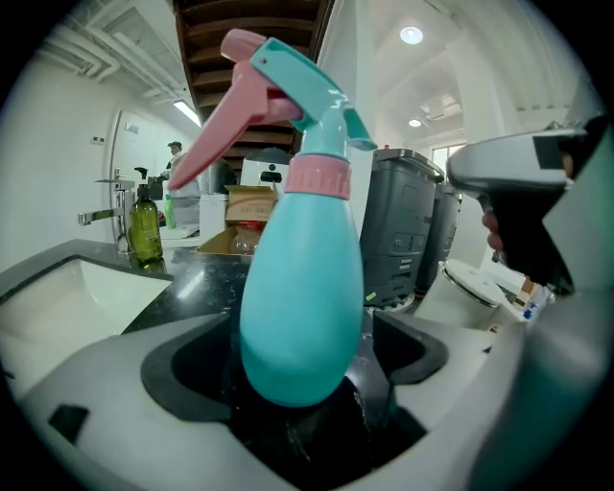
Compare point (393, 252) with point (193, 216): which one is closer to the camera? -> Point (393, 252).
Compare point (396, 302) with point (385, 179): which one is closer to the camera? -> Point (385, 179).
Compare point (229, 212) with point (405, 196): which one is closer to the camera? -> Point (405, 196).
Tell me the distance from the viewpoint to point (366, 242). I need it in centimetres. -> Around 76.5 centimetres.
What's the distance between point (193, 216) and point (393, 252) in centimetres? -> Around 157.4 centimetres.
